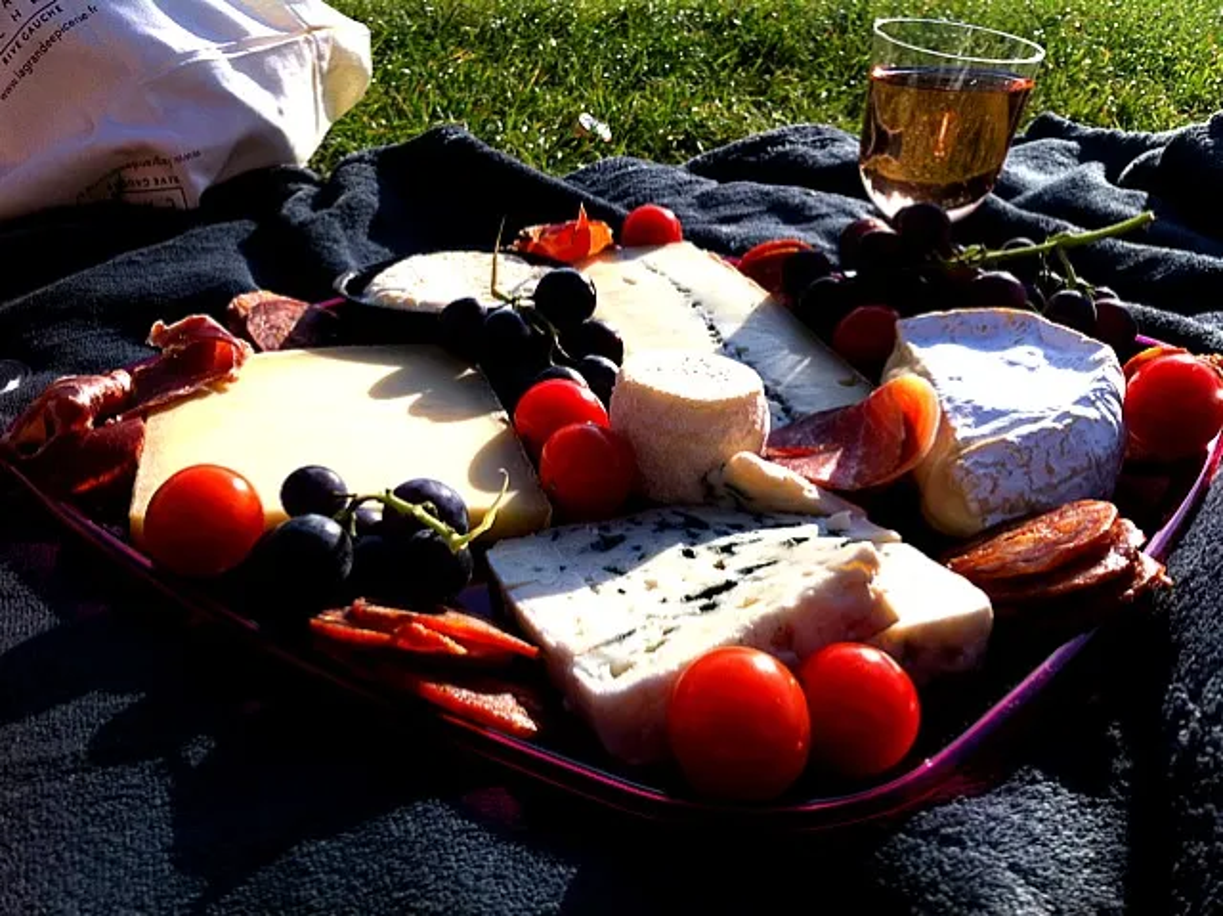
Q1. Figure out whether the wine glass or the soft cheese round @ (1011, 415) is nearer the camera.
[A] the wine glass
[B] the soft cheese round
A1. B

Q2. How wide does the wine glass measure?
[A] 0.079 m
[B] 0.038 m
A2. A

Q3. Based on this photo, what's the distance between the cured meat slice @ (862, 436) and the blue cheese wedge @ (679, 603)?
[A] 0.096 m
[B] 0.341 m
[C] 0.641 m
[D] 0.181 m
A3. A

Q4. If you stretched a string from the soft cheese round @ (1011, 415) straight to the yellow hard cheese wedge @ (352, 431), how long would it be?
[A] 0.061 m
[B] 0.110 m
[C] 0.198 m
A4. C

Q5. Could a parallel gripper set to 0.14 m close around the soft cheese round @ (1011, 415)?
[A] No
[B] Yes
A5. B

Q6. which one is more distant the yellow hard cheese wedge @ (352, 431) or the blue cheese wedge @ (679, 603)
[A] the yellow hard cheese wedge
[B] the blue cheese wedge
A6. A

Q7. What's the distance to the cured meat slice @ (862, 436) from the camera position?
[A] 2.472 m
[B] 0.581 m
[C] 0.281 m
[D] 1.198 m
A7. B

